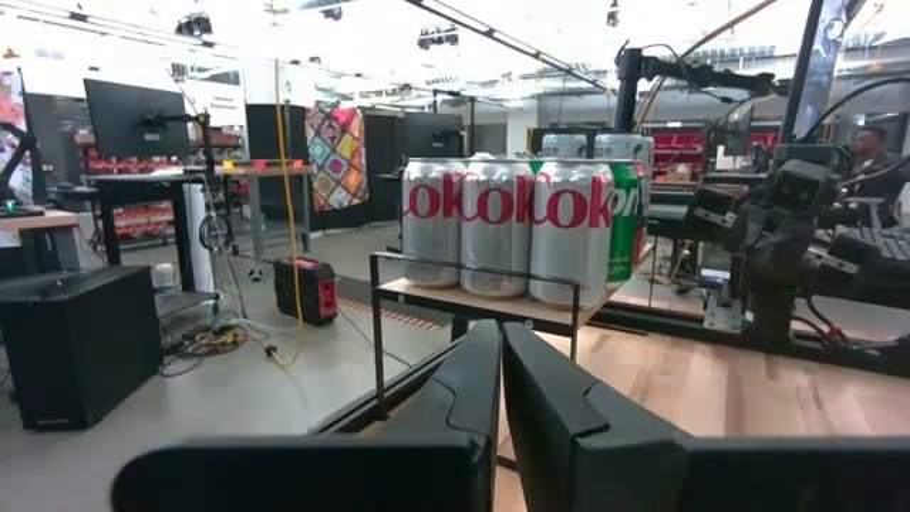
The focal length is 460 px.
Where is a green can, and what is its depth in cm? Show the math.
Pixel: (627, 196)
Edge pixels: (624, 281), (626, 161)
Size in the image = sqrt((626 - 624)**2 + (281 - 161)**2) = 120 px
True size ~ 11.6 cm
Distance = focal length * true size / size in the image = 460 * 11.6 / 120 = 44.5 cm
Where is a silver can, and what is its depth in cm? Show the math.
Pixel: (560, 144)
Edge pixels: (542, 145), (586, 145)
Size in the image = 586 - 542 = 44 px
True size ~ 5.6 cm
Distance = focal length * true size / size in the image = 460 * 5.6 / 44 = 58.5 cm
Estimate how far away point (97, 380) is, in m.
1.905
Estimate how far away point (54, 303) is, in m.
1.728
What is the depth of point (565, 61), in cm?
471.6
